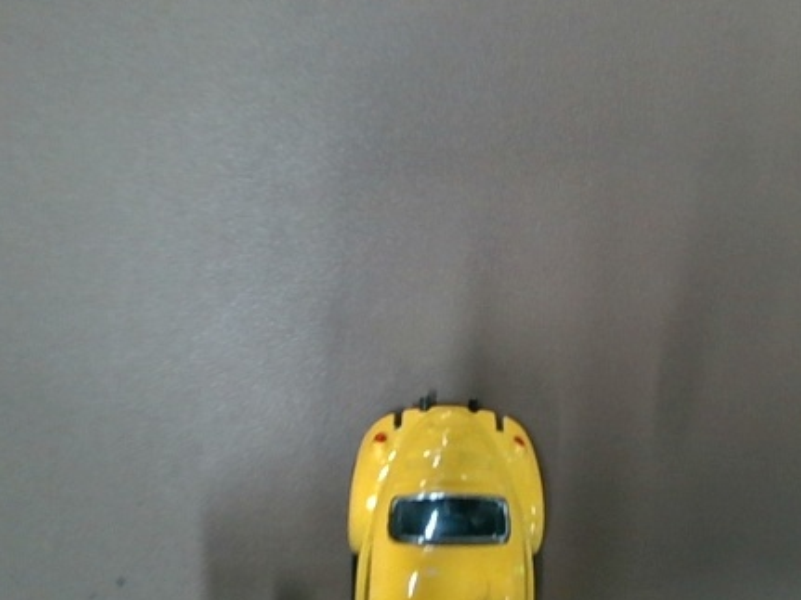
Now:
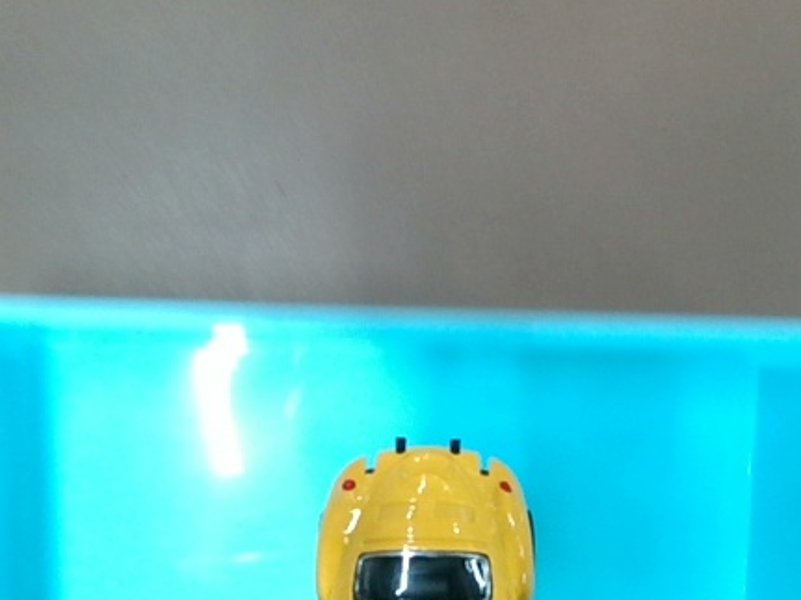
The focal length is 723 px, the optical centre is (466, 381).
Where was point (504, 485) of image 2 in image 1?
moved
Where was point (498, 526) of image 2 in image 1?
moved
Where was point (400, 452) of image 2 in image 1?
moved
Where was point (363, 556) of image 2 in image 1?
moved
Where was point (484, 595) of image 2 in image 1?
moved
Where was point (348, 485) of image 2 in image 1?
moved
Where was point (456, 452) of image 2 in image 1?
moved
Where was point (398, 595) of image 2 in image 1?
moved
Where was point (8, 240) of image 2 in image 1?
out of view
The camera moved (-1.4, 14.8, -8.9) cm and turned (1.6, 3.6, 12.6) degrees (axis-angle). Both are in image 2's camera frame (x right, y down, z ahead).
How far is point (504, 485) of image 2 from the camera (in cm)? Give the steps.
Match in image 1: it moved, so can't triangulate
Estimated depth ≈ 15.7 cm
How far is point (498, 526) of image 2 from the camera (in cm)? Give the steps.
Match in image 1: it moved, so can't triangulate
Estimated depth ≈ 14.7 cm
